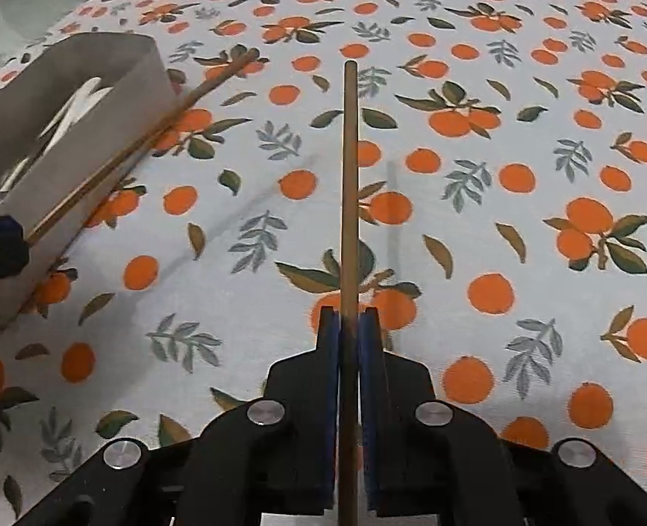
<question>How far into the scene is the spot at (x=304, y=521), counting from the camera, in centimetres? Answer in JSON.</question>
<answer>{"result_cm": 15.3}</answer>
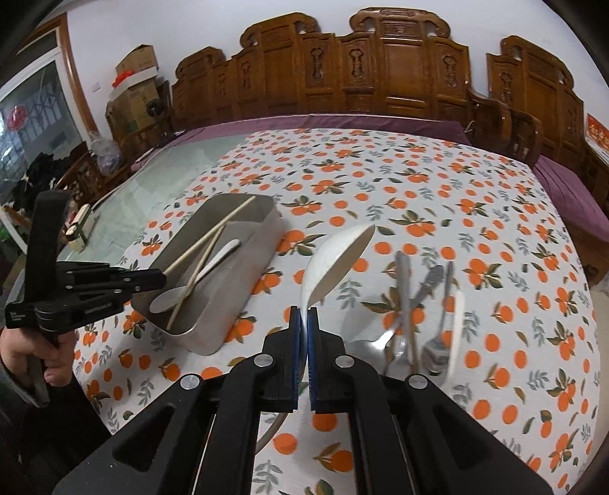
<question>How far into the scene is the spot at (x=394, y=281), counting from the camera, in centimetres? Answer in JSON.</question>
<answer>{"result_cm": 24.5}</answer>
